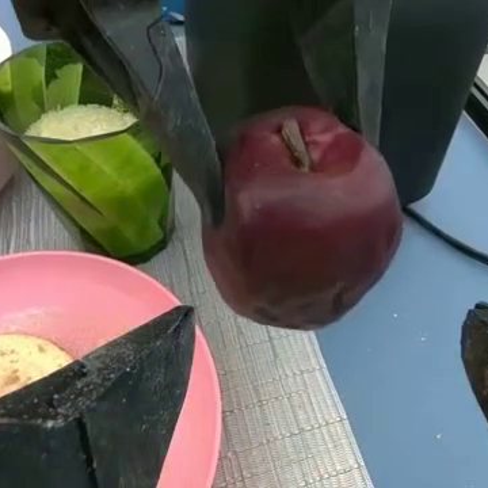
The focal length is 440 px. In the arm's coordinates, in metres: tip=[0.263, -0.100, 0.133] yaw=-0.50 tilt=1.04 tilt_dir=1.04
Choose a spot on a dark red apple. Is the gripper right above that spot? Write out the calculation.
Dark red apple: pixel (300, 248)
Going straight down, the gripper lands at: (286, 456)
Error right in the image: about -0.006 m (measured in the arm's xy plane; from this camera angle, the point appears right of the landing spot)
Error up in the image: about 0.019 m
Image right, in the arm's axes = (cos(yaw), sin(yaw)) = (cos(-0.50), sin(-0.50)) = (0.878, -0.479)
Image up, in the arm's axes = (-sin(yaw), cos(yaw)) = (0.479, 0.878)
Move = error right * image right + error up * image up = -0.006 * (0.878, -0.479) + 0.019 * (0.479, 0.878) = (0.004, 0.020) m
New position = tip + move = (0.263, -0.100) + (0.004, 0.020) = (0.267, -0.080) m
Length of the move = sqrt(0.004^2 + 0.020^2) = 0.02040 m
Lined up (within 0.02 m)? 0.02040 >= 0.02, so no
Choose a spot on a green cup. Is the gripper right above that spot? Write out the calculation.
Green cup: pixel (100, 175)
Going straight down, the gripper lands at: (286, 456)
Error right in the image: about -0.095 m
Error up in the image: about 0.102 m
Image right, in the arm's axes = (cos(yaw), sin(yaw)) = (cos(-0.50), sin(-0.50)) = (0.878, -0.479)
Image up, in the arm's axes = (-sin(yaw), cos(yaw)) = (0.479, 0.878)
Move = error right * image right + error up * image up = -0.095 * (0.878, -0.479) + 0.102 * (0.479, 0.878) = (-0.035, 0.135) m
New position = tip + move = (0.263, -0.100) + (-0.035, 0.135) = (0.228, 0.035) m
Length of the move = sqrt((-0.035)^2 + 0.135^2) = 0.139 m
Lined up (within 0.02 m)? 0.139 >= 0.02, so no
